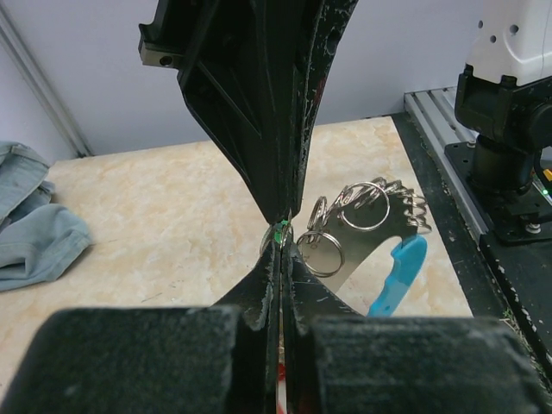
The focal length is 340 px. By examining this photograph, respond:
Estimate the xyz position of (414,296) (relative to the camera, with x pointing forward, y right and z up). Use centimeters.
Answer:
(32.6, 13.0, -8.6)

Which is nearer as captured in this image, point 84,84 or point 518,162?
point 518,162

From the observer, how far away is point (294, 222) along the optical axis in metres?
0.440

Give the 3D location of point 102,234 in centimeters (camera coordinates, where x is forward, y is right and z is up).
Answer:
(49.6, -26.4, -3.9)

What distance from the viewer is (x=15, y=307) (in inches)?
16.22

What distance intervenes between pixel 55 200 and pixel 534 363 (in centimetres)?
70.9

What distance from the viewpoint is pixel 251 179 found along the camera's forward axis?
154mm

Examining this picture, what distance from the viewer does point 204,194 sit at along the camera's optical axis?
20.72 inches

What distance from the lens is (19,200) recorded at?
1.575ft

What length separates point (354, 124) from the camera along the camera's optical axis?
0.616 metres

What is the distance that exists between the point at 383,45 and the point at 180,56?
0.559 meters

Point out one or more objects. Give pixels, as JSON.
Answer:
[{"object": "thin silvery metal keyring", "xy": [363, 203]}, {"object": "light blue-tagged key", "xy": [392, 275]}]

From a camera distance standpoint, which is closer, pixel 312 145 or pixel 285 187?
pixel 285 187

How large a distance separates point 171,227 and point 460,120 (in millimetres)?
389

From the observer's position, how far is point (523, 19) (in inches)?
10.95

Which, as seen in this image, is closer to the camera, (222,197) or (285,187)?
(285,187)

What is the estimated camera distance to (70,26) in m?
0.620

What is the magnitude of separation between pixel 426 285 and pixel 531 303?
8.7 centimetres
